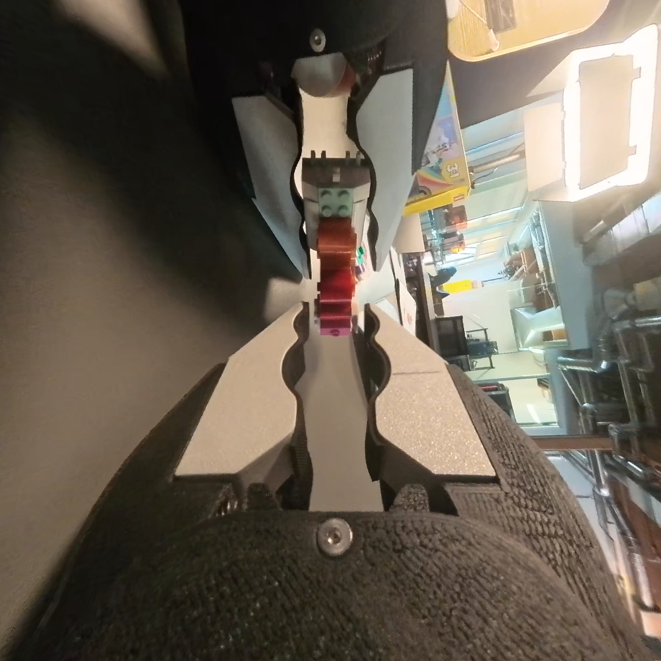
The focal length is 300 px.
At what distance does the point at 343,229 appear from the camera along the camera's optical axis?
0.145 metres

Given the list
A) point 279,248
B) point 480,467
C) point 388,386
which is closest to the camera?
point 480,467

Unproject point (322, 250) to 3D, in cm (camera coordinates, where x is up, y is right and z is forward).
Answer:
(4.0, -0.3, 14.8)

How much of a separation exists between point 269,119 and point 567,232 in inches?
222.84

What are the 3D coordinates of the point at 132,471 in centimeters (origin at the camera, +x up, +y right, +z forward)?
(-3.1, -4.3, 6.6)

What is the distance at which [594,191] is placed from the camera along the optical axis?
49.9 cm

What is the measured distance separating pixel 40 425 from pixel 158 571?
47 millimetres

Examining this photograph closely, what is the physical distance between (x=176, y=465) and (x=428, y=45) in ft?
0.529

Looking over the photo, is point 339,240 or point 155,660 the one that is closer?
point 155,660

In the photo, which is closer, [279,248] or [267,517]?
[267,517]

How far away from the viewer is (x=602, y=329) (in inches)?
154.48

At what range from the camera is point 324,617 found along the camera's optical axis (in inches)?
1.63

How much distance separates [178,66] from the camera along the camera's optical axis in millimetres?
127

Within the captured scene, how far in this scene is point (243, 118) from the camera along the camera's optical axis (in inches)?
4.90

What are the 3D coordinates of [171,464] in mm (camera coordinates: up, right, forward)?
(-30, -35, 67)

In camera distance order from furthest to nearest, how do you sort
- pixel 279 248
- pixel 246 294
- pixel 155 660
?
1. pixel 279 248
2. pixel 246 294
3. pixel 155 660

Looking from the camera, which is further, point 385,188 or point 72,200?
point 385,188

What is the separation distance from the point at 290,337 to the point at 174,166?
0.264 ft

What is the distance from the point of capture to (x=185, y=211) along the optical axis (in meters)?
0.117

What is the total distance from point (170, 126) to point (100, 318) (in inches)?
3.29

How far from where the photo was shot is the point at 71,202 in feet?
0.269

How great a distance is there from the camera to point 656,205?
8.587 ft

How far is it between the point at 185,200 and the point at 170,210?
0.035ft
